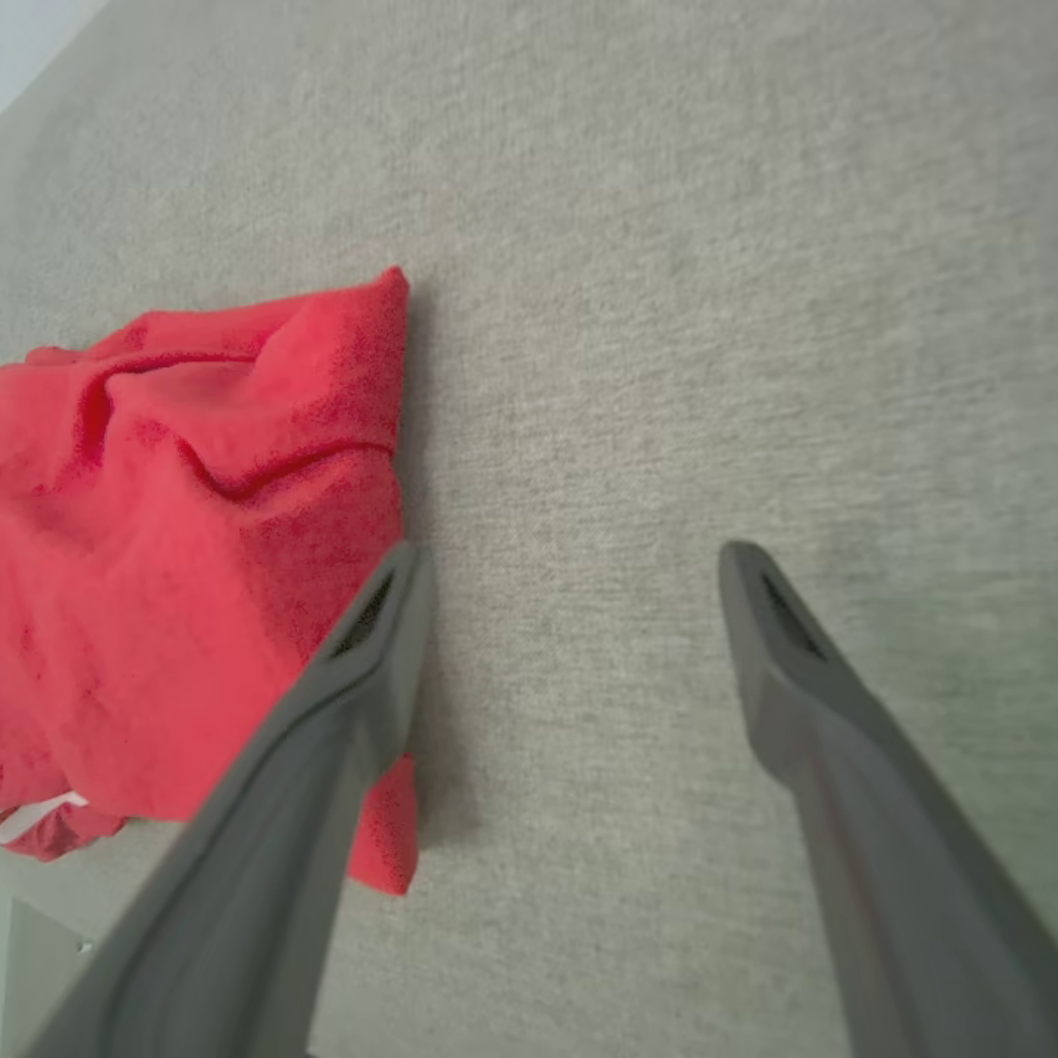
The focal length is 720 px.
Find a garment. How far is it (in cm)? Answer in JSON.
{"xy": [166, 504], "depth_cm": 16.1}
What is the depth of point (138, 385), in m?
0.183
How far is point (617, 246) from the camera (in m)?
0.155
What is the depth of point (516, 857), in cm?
15.7
